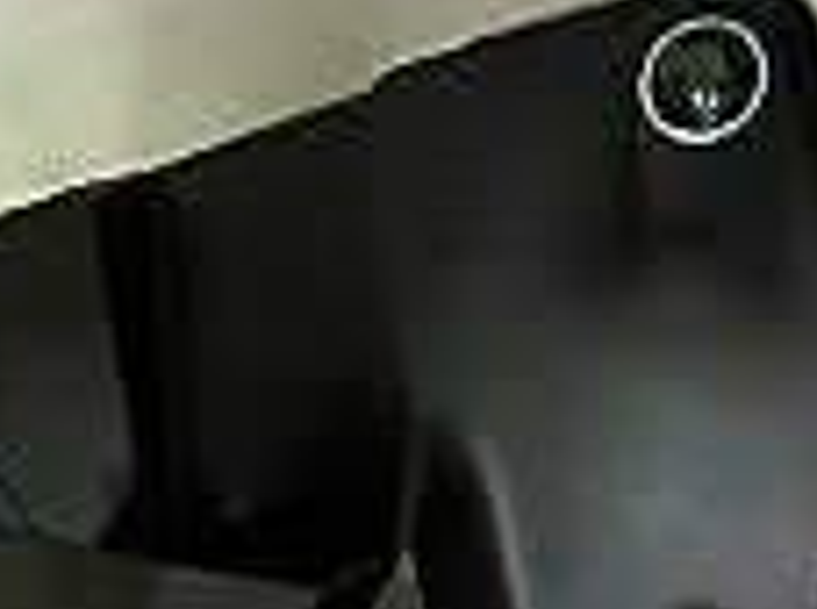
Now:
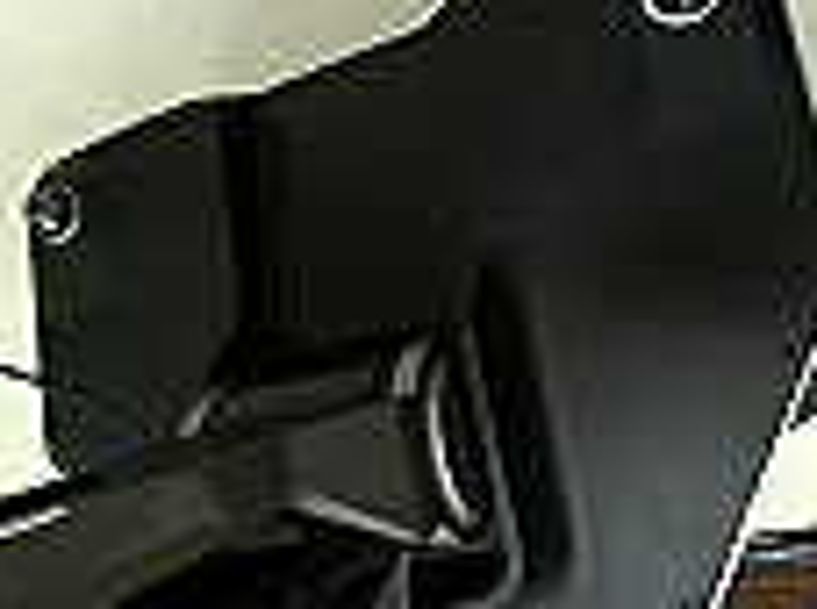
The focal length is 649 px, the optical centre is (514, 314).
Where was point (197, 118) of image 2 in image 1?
[70, 212]
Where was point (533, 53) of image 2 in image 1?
[496, 162]
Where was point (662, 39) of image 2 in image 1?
[672, 154]
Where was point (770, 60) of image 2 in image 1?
out of view
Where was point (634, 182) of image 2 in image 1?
[632, 349]
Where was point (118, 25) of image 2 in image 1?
[13, 34]
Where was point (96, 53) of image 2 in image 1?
out of view
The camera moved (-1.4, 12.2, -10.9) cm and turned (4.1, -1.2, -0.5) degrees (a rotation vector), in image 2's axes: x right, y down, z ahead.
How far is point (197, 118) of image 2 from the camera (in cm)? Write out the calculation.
In image 1: (70, 212)
Lens distortion: small
Corrected for the turn = (70, 212) rotated by (-4.1, 1.2, 0.5) degrees = (94, 257)
Shift in y = 257 - 118 = 139 px
Pixels from centre = 257 - 314 = -57 px
Depth = (focal length × move down - pixels from centre × move ahead) / shift = (649 × 12.2 - (-57) × (-10.9)) / 139 = (7917.8 - 621.3) / 139 = 7296.5 / 139 = 52.5 cm
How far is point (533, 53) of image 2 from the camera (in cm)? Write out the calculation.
In image 1: (496, 162)
Lens distortion: small
Corrected for the turn = (496, 162) rotated by (-4.1, 1.2, 0.5) degrees = (511, 210)
Shift in y = 210 - 53 = 157 px
Pixels from centre = 210 - 314 = -104 px
Depth = (focal length × move down - pixels from centre × move ahead) / shift = (649 × 12.2 - (-104) × (-10.9)) / 157 = (7917.8 - 1133.6) / 157 = 6784.2 / 157 = 43.2 cm
